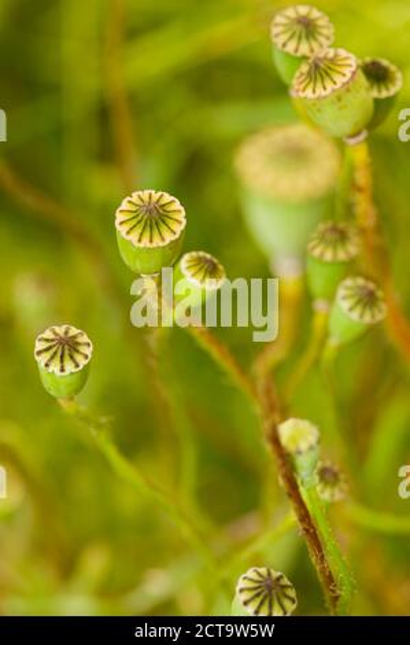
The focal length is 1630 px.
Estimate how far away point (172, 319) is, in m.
0.24
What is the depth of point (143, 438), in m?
0.38
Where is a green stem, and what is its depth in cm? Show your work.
Location: (140, 479)
Endpoints: (65, 400), (218, 578)
Size in the image = sqrt((218 - 65)^2 + (578 - 400)^2) = 235 px
Physical size: about 3.7 cm
Depth = focal length * physical size / size in the image = 1630 * 3.7 / 235 = 25.7 cm
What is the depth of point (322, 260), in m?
0.27
